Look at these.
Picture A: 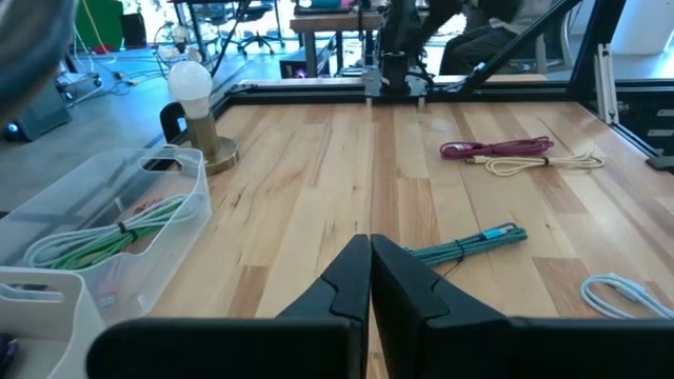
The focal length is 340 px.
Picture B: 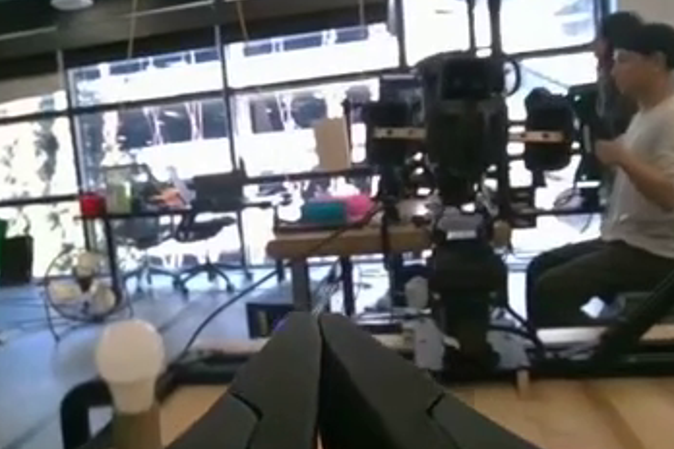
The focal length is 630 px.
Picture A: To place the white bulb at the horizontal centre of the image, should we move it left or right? right
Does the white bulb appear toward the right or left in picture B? left
